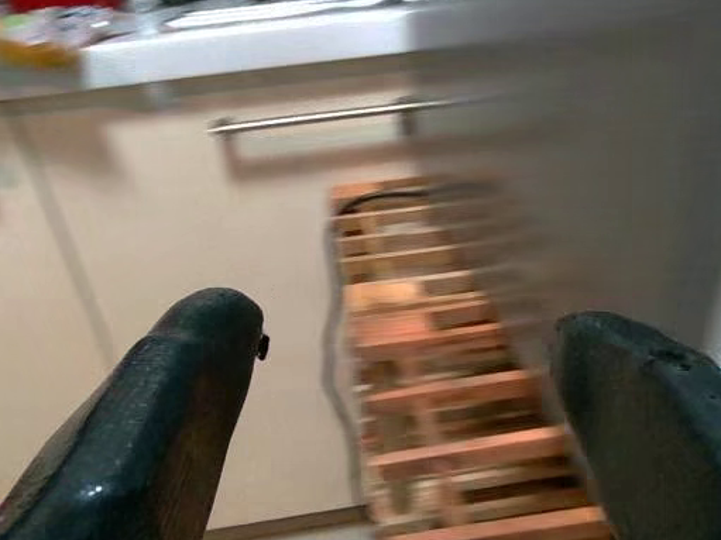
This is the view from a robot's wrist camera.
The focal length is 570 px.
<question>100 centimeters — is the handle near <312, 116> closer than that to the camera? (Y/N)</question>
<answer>Y</answer>
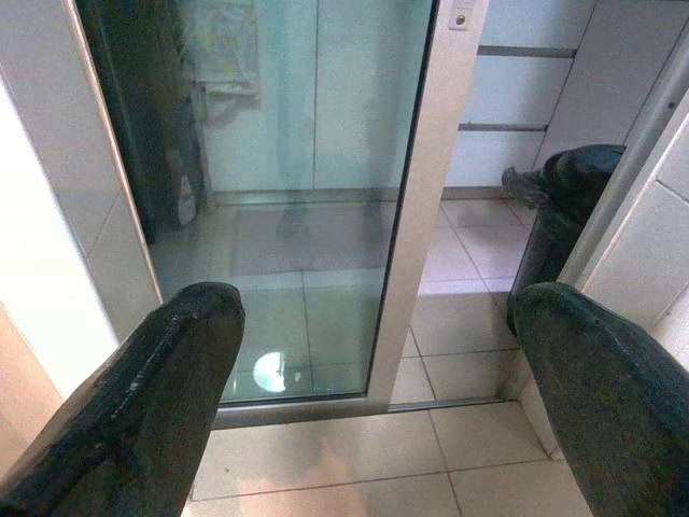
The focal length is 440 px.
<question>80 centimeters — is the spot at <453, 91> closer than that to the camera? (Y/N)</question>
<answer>Y</answer>
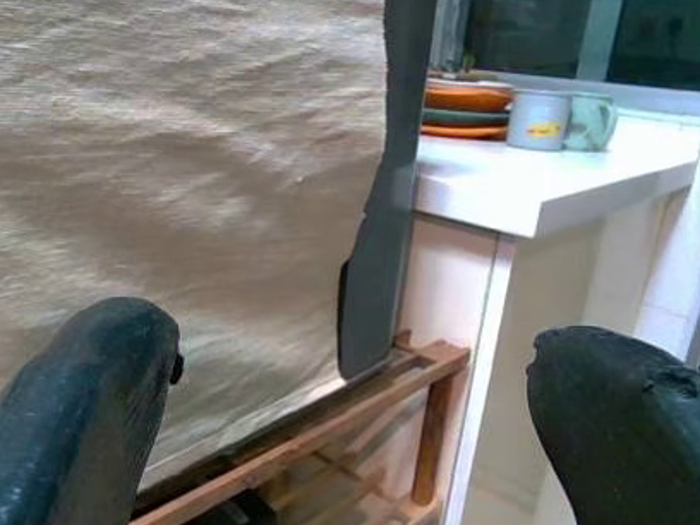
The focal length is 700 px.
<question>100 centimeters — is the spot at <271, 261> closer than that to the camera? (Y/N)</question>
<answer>Y</answer>
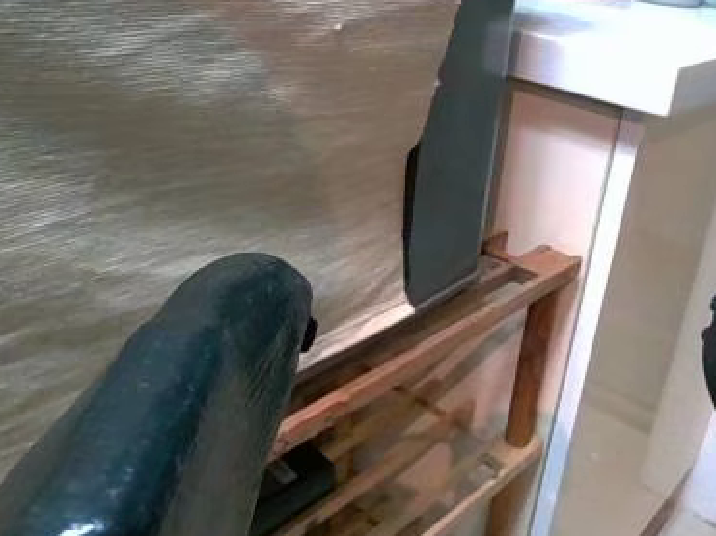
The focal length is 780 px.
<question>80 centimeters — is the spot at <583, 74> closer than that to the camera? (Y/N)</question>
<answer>Y</answer>
